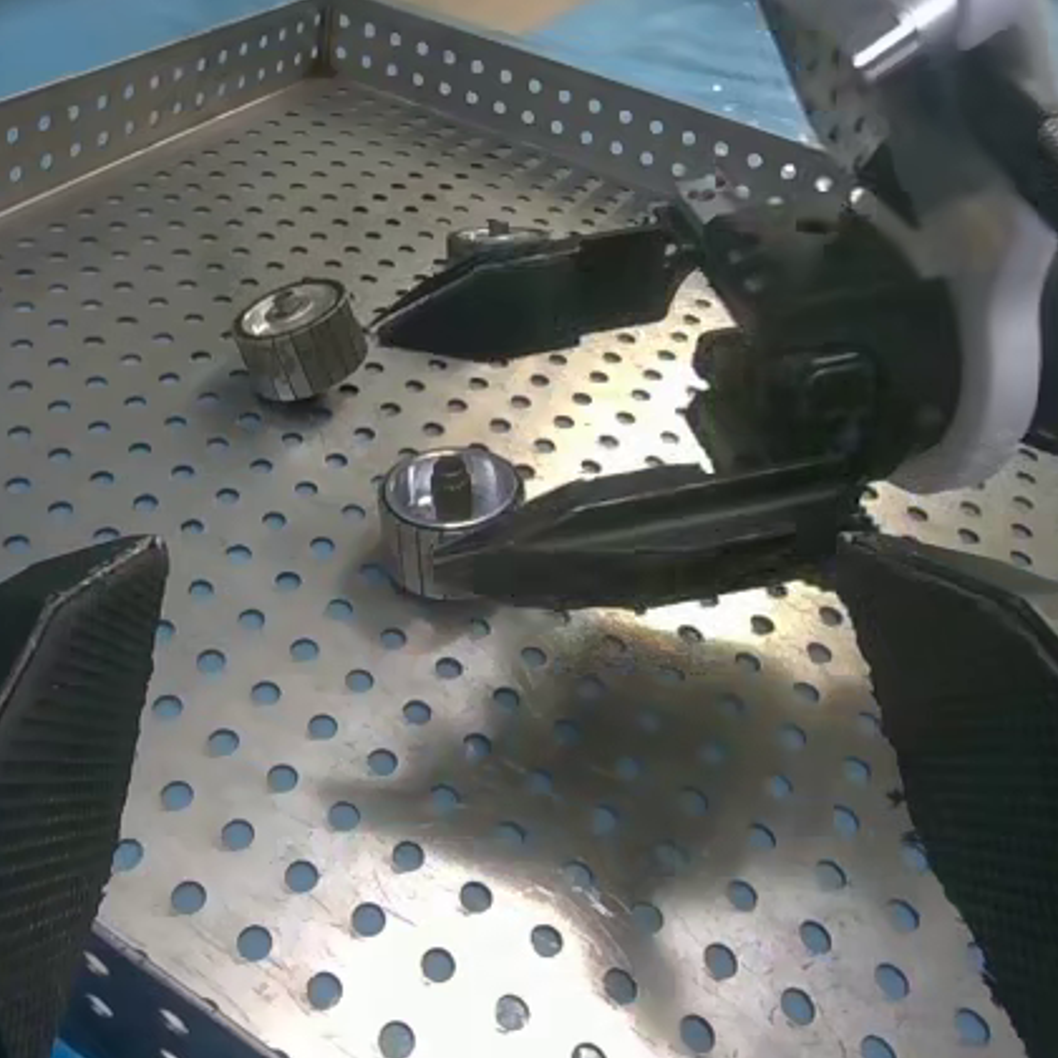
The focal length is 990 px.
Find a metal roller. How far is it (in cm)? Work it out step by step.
Location: (301, 336)
Opposite edges: (246, 363), (353, 319)
Size in the image = √((353 - 246)² + (363 - 319)²) = 116 px
Real size ≈ 3.4 cm
Depth = focal length × real size / size in the image = 990 × 3.4 / 116 = 29.0 cm
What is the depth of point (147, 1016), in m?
0.153
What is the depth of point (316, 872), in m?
0.188
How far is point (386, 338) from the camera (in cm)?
24.1
